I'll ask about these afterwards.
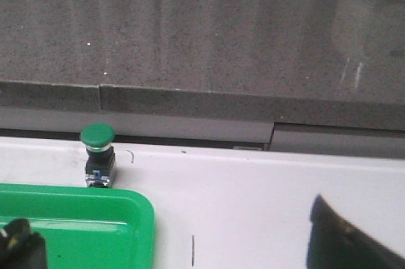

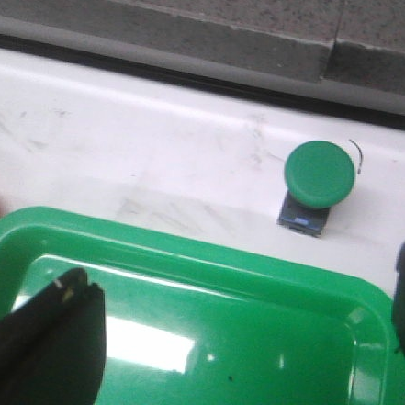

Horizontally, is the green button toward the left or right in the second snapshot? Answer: right
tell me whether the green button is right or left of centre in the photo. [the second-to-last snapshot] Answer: left
